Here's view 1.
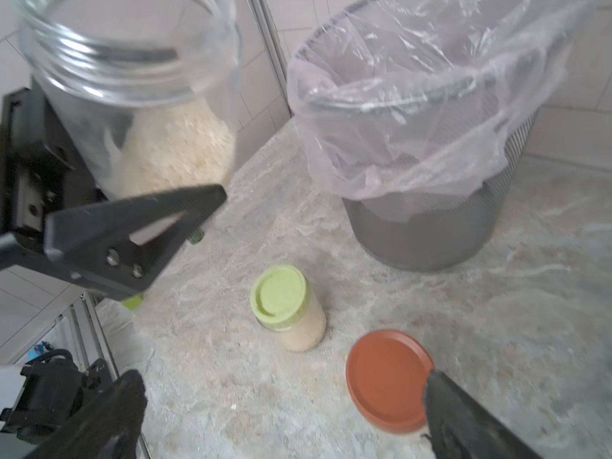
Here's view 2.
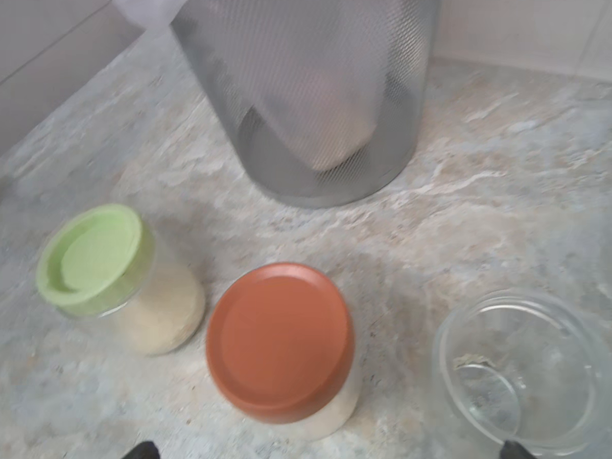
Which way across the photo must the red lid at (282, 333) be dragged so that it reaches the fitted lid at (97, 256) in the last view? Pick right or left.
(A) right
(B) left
B
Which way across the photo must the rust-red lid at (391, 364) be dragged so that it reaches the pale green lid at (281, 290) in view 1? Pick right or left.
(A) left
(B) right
A
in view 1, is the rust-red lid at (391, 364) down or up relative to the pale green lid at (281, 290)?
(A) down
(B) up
A
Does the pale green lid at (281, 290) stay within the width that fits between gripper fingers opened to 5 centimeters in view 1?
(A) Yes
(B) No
B
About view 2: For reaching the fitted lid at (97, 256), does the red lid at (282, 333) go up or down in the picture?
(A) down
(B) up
B
